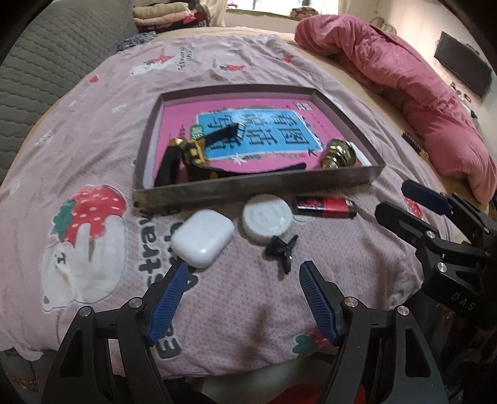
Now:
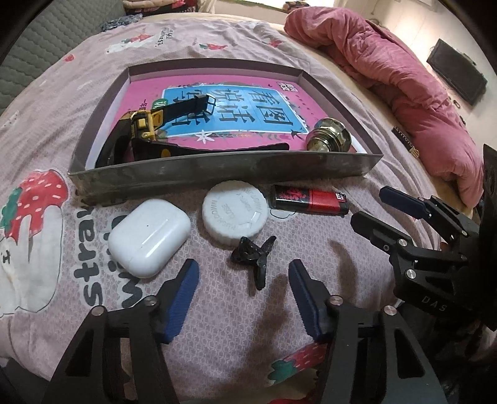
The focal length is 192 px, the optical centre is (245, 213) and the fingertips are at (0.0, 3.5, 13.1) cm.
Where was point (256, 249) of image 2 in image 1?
[284, 245]
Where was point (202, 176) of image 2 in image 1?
[241, 192]
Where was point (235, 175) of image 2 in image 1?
[266, 189]
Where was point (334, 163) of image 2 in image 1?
[343, 176]
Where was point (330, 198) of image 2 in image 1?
[341, 204]
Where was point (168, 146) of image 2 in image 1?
[216, 170]
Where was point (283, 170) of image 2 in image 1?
[303, 184]
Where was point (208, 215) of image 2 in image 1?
[247, 221]
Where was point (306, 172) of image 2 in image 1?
[321, 184]
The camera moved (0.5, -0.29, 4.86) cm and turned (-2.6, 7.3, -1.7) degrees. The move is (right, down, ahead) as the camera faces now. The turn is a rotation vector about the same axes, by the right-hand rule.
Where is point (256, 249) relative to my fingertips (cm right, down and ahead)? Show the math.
In image 1: (284, 245)
Lens distortion: too large to triangulate
Depth by eye ~ 12.9 cm
Right of the camera = (x - centre x) * depth / focal length = (256 - 245) * 12.9 / 192 = 0.7 cm
Down from the camera = (y - centre y) * depth / focal length = (249 - 213) * 12.9 / 192 = 2.4 cm
From the fingertips = (right, down, depth) - fingertips = (0.7, 2.4, 12.9) - (0.0, 3.5, 13.1) = (0.7, -1.1, -0.2) cm
Between the fingers? maybe
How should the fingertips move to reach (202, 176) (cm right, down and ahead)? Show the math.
In image 1: (241, 192)
Lens distortion: too large to triangulate
Depth by eye ~ 13.8 cm
Right of the camera = (x - centre x) * depth / focal length = (202 - 245) * 13.8 / 192 = -3.1 cm
Down from the camera = (y - centre y) * depth / focal length = (176 - 213) * 13.8 / 192 = -2.7 cm
From the fingertips = (right, down, depth) - fingertips = (-3.1, -2.7, 13.8) - (0.0, 3.5, 13.1) = (-3.1, -6.2, 0.7) cm
Between the fingers? no
